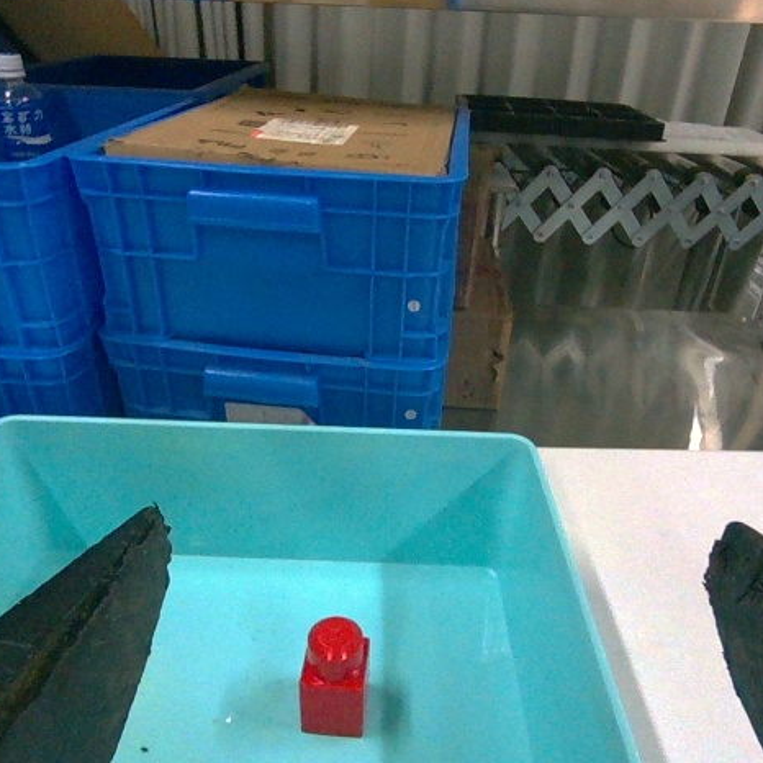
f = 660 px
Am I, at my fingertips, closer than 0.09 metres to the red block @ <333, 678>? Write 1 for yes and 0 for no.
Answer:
0
